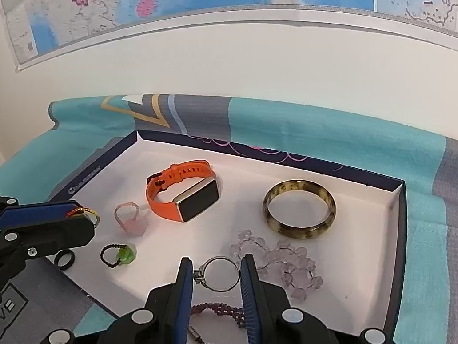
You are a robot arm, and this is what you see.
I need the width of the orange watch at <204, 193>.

0.063 meters

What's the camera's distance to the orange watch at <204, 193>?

0.228 meters

